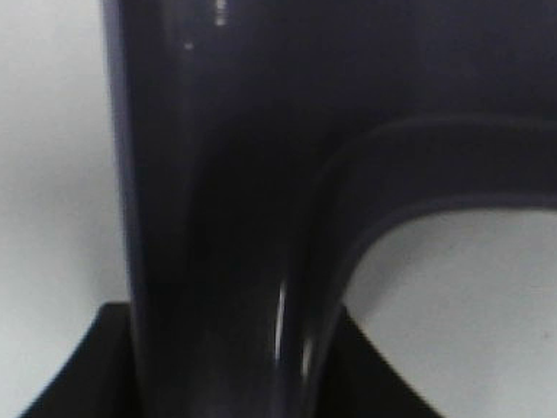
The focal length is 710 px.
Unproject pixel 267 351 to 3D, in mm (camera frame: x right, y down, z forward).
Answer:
(-2, 24, 121)

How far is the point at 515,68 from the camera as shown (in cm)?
10.9

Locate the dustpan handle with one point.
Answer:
(205, 218)

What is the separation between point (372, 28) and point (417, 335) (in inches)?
2.30

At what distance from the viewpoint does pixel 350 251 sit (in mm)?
119

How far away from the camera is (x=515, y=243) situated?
0.408ft

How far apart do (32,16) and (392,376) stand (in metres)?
0.073

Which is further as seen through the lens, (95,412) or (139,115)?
(139,115)

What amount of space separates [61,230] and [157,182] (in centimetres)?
2.2

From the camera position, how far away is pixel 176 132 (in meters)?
0.110

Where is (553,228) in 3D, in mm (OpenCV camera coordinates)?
(44, 3, 122)

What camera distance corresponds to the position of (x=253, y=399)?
0.122 metres

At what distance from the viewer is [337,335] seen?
10.5cm

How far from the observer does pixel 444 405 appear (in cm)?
14.2

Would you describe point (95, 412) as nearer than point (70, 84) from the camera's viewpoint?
Yes

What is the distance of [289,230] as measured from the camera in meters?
0.119

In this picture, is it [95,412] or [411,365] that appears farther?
[411,365]

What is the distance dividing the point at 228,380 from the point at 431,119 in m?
0.054
